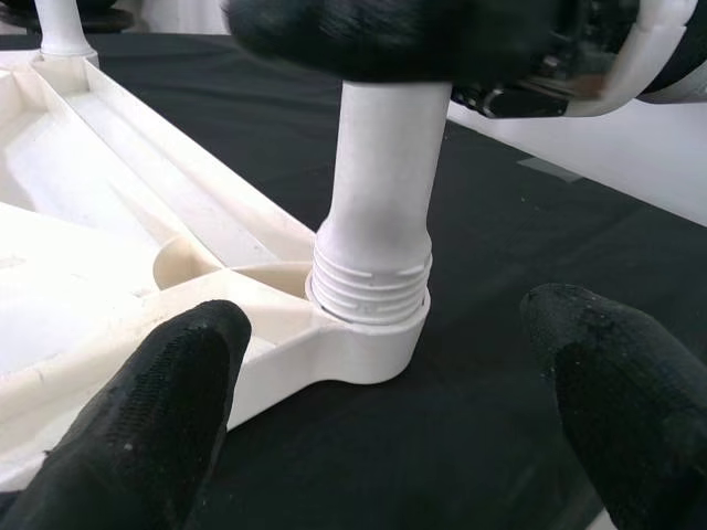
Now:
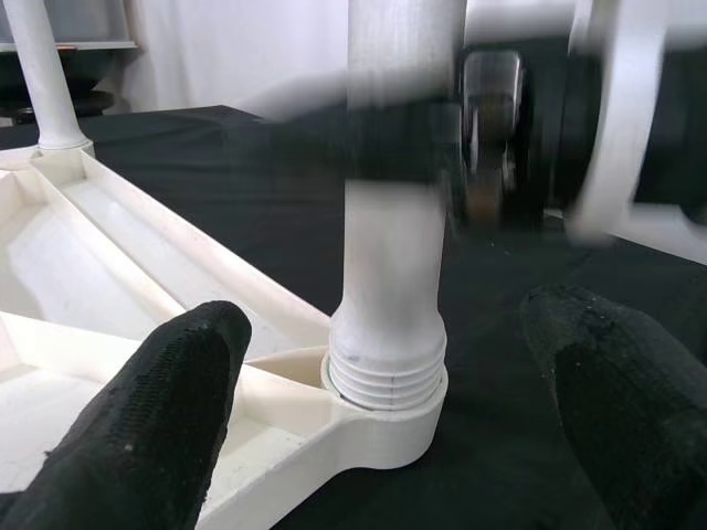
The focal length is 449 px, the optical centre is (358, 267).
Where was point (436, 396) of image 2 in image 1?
[418, 315]
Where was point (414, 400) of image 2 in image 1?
[395, 316]
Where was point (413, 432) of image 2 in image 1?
[392, 348]
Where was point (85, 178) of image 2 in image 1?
[88, 89]
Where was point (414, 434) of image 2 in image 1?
[393, 350]
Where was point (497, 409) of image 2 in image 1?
[483, 342]
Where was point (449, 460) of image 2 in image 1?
[427, 385]
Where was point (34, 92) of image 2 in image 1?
out of view
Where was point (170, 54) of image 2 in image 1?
out of view
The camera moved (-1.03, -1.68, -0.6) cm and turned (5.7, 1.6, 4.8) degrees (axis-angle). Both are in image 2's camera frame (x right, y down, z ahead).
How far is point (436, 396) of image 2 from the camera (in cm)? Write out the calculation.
In image 1: (418, 315)
Lens distortion: small
With the camera's turn undone = (418, 315) rotated by (-5.7, -1.6, -4.8) degrees = (412, 356)
Parallax in y = 356 - 396 = -40 px
Pixels from centre = 356 - 267 = 89 px
Depth = (focal length · move down - pixels from centre · move ahead) / parallax = (449 · (-1.68) - 89 · (-0.6)) / (-40) = (-754.32 - (-53.4)) / (-40) = -700.92 / (-40) = 17.5 cm
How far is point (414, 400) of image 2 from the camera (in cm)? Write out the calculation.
In image 1: (395, 316)
Lens distortion: small
With the camera's turn undone = (395, 316) rotated by (-5.7, -1.6, -4.8) degrees = (389, 359)
Parallax in y = 359 - 400 = -41 px
Pixels from centre = 359 - 267 = 92 px
Depth = (focal length · move down - pixels from centre · move ahead) / parallax = (449 · (-1.68) - 92 · (-0.6)) / (-41) = (-754.32 - (-55.2)) / (-41) = -699.12 / (-41) = 17.1 cm
